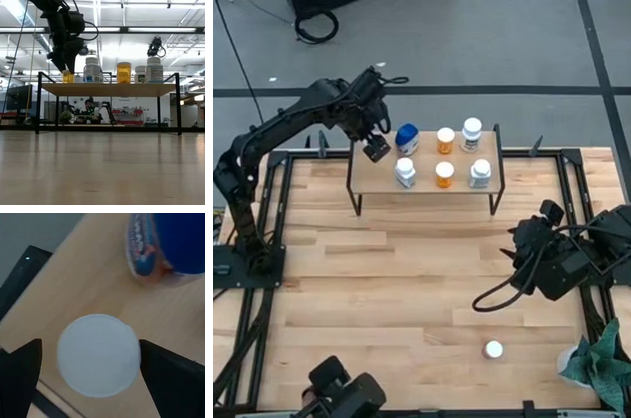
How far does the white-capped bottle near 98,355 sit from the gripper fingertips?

1.6 cm

